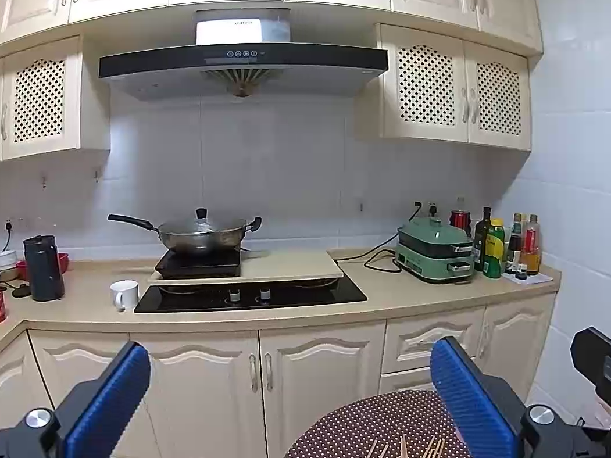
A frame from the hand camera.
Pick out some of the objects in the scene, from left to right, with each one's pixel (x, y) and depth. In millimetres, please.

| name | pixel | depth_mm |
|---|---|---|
| white mug | [125, 293] | 1052 |
| silver wok with lid | [203, 234] | 1155 |
| black induction cooker | [225, 263] | 1159 |
| black gas stove | [233, 294] | 1111 |
| black range hood | [238, 69] | 1081 |
| green electric cooker | [429, 248] | 1241 |
| green bottle | [495, 244] | 1247 |

